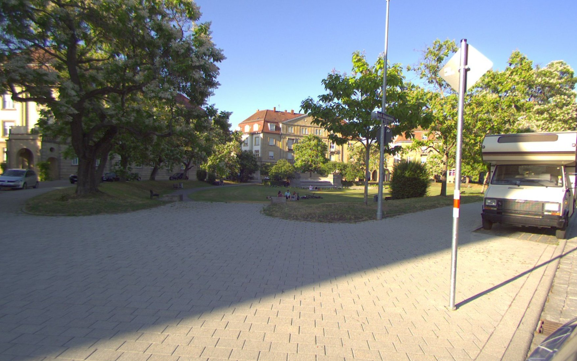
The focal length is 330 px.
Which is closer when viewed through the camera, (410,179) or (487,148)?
(487,148)

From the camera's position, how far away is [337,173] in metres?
78.4

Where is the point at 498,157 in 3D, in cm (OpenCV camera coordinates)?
(619, -66, 975)

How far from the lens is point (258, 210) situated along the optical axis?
11.4m

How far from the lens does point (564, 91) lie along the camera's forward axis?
37.1m

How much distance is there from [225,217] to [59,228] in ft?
13.3

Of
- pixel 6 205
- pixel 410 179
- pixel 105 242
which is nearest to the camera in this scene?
pixel 105 242

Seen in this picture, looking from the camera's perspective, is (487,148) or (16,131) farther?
(16,131)

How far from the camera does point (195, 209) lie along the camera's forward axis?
37.2 feet

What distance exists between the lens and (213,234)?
7.28m

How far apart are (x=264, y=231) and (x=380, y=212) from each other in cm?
456

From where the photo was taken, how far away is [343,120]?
13430mm

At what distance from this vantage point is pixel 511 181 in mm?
9598

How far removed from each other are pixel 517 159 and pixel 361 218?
4696 millimetres

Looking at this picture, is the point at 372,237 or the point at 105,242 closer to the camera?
the point at 105,242

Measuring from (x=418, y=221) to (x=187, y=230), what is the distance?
6.96 m

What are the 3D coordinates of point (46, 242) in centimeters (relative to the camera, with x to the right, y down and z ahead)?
(-466, 115, 628)

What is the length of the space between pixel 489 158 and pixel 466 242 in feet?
12.6

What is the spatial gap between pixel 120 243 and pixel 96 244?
0.41 metres

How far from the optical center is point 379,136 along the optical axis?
1093 cm

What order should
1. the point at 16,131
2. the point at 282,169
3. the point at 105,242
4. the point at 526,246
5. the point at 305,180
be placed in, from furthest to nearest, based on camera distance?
the point at 305,180 → the point at 282,169 → the point at 16,131 → the point at 526,246 → the point at 105,242

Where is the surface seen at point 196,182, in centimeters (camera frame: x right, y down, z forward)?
(-1533, 31, 5449)

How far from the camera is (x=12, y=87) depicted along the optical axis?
35.7ft
